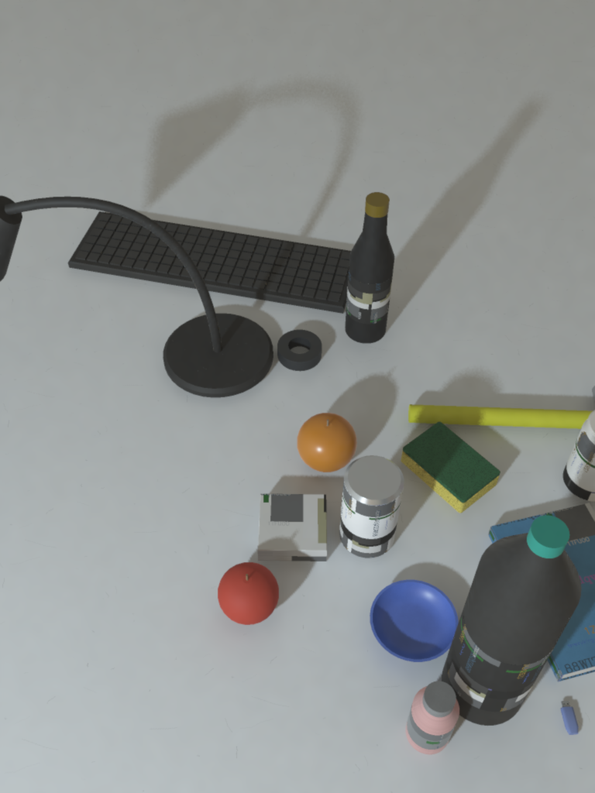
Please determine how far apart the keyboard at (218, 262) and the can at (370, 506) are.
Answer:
Approximately 0.553 metres.
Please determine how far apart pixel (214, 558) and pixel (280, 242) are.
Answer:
Approximately 0.558 metres.
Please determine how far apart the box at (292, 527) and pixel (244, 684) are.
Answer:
Approximately 0.187 metres.
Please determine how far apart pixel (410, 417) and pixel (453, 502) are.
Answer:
Approximately 0.134 metres.
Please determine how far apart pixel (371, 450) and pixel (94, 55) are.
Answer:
Approximately 1.121 metres.
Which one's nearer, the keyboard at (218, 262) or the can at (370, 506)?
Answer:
The can.
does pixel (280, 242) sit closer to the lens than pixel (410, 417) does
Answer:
No.
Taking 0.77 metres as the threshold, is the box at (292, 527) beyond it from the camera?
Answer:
Yes.
